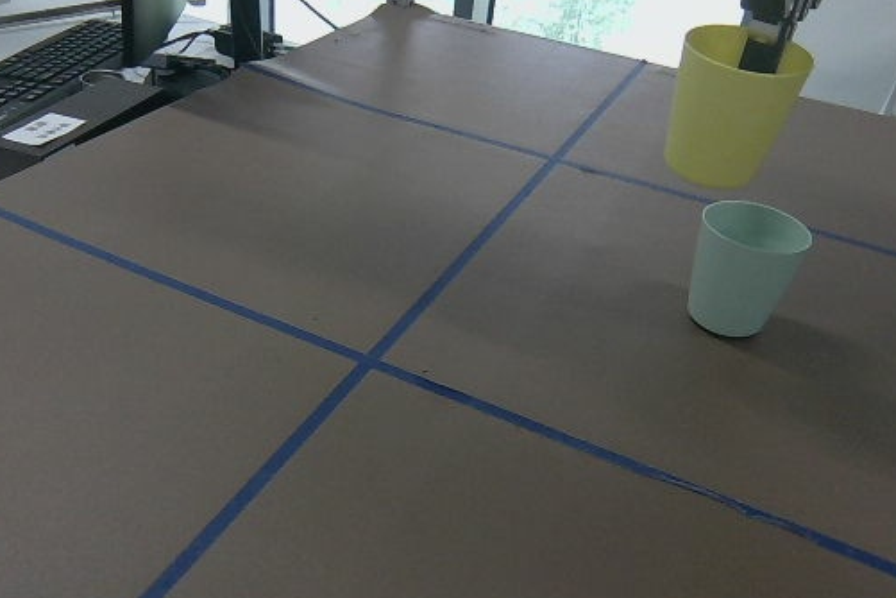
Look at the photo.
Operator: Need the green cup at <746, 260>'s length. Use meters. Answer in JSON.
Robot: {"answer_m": 0.102}
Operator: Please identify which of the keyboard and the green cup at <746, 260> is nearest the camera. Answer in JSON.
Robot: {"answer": "green cup"}
